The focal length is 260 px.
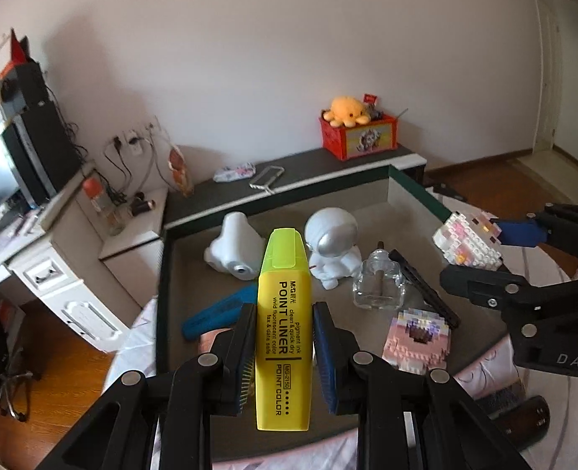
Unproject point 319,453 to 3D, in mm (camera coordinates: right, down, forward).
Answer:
(22, 148, 129)

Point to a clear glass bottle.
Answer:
(378,284)

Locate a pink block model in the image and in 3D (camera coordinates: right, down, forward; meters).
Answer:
(417, 341), at (0.093, 0.075, 0.157)

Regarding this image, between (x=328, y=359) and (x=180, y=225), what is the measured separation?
0.23 meters

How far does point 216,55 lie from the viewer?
32.98 inches

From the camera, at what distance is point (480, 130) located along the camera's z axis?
4.822 feet

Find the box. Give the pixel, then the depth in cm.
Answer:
(161,286), 20.1 cm

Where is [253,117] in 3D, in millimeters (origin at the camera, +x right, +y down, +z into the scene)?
(-156, -520, 1052)

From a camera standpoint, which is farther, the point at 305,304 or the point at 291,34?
the point at 291,34

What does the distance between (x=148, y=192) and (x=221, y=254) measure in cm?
104.3

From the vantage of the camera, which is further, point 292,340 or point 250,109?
point 250,109

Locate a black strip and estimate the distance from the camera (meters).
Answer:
(424,293), 0.197 meters

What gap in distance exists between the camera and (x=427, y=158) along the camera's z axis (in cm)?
148.8

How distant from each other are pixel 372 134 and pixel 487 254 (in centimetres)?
107.3

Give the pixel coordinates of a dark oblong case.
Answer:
(526, 420)

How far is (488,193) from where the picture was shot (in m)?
1.41

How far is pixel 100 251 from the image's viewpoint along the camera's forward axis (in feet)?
2.69

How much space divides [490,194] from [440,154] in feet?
1.55

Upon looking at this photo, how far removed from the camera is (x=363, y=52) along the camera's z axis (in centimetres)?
98.5

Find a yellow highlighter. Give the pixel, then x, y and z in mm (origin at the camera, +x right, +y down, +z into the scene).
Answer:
[283,328], at (-2, 39, 102)

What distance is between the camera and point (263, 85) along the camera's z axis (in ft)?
3.20

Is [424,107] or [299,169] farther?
[424,107]

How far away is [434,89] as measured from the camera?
119.2 centimetres
